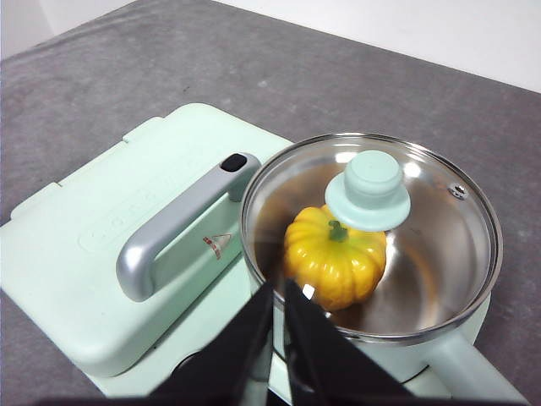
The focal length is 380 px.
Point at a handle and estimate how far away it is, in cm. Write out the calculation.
Pixel: (230, 177)
Opposite edges: (121, 286), (246, 153)
Size in pixels = √((246 − 121)² + (286 − 153)²) = 183 px
Actual size ≈ 13.5 cm
Distance = focal length × actual size ÷ size in pixels = 380 × 13.5 ÷ 183 = 28.0 cm
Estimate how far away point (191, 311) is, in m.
0.295
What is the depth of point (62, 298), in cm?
27.0
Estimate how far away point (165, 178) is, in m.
0.345
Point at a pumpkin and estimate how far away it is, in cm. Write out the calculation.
Pixel: (331, 257)
Opposite edges: (285, 239), (378, 281)
Size in pixels = √((378 − 285)² + (281 − 239)²) = 102 px
Actual size ≈ 7.4 cm
Distance = focal length × actual size ÷ size in pixels = 380 × 7.4 ÷ 102 = 27.6 cm
